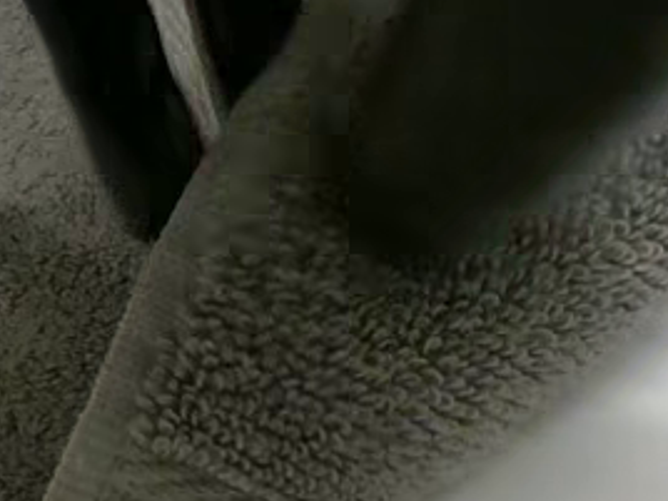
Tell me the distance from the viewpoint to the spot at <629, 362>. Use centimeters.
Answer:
14.0
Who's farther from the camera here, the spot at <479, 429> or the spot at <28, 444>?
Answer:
spot at <28, 444>
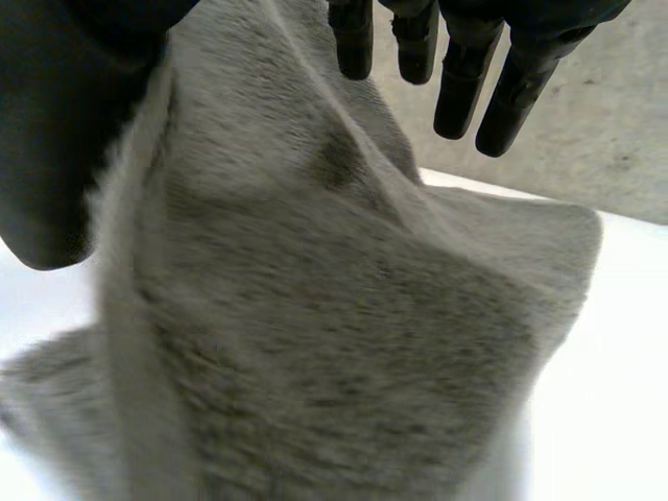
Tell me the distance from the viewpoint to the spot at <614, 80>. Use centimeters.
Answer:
55.3
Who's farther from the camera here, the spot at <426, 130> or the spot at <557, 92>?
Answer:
spot at <426, 130>
